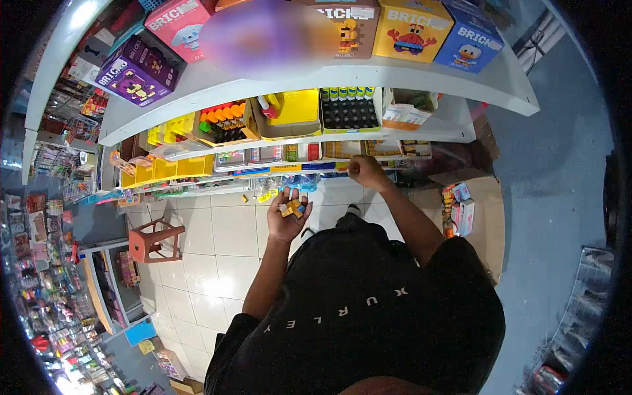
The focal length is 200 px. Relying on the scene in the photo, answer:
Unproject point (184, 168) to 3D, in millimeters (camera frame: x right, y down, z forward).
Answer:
(-650, -149, 851)

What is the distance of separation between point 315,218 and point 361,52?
132.3cm

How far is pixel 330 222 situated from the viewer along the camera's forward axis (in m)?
1.464

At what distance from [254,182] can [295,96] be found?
93.8 centimetres

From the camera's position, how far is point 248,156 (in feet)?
2.494

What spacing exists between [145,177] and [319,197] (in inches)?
46.47

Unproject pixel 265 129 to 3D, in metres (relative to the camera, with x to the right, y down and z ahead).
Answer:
(-0.116, -0.158, 0.444)

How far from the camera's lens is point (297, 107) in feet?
1.447

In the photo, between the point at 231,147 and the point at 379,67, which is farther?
the point at 231,147

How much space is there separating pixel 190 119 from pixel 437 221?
2.513ft

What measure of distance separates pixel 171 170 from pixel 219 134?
2.102 ft

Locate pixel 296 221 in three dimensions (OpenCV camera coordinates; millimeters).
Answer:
(-49, 61, 515)

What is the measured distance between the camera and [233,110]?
0.385 m

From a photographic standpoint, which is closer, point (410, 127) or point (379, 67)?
point (379, 67)

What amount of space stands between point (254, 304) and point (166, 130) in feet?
1.561

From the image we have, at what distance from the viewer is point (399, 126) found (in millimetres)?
419

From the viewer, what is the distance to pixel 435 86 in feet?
0.698

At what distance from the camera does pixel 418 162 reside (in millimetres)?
980

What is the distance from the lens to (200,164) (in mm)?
817

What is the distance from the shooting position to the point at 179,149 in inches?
18.22
